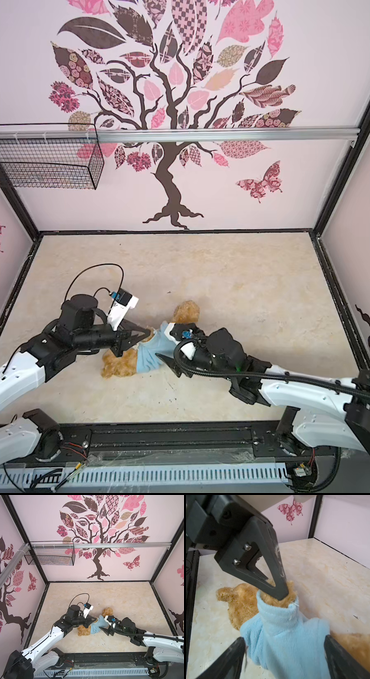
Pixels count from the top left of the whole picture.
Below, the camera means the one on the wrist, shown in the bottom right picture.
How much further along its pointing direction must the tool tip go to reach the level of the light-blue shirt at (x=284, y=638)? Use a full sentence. The fingertips would come level with the light-blue shirt at (x=284, y=638) after a forward move of 1.4 centimetres.
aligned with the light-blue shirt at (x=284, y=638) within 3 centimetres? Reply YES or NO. YES
